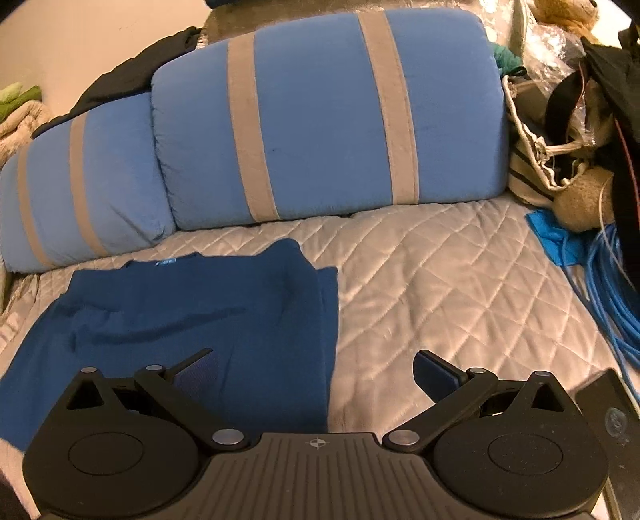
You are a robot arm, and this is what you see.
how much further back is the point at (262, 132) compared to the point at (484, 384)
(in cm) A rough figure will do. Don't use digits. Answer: Thirty centimetres.
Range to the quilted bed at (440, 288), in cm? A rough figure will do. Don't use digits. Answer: Twenty-nine centimetres.
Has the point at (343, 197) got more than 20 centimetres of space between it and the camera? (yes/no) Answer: Yes.
